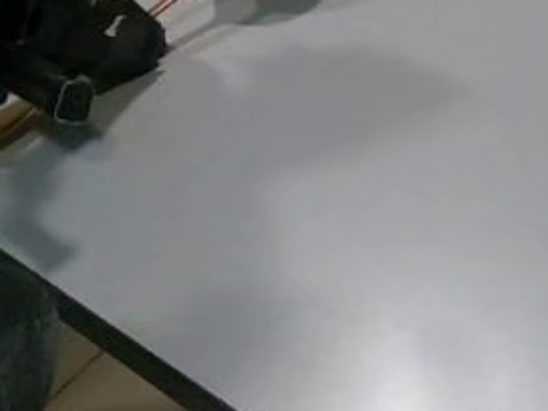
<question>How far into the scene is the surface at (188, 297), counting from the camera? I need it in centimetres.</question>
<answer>It's roughly 23.5 cm from the lens.</answer>
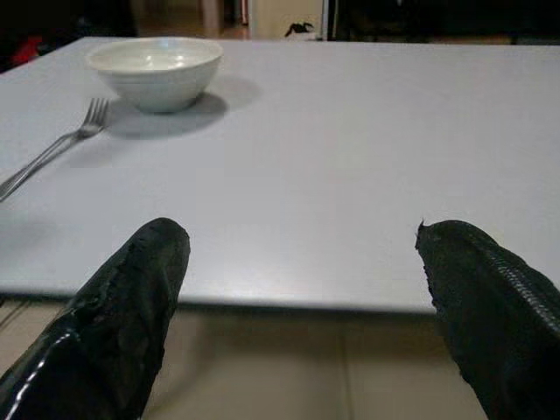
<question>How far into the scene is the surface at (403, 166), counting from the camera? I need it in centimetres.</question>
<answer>It's roughly 32.8 cm from the lens.</answer>
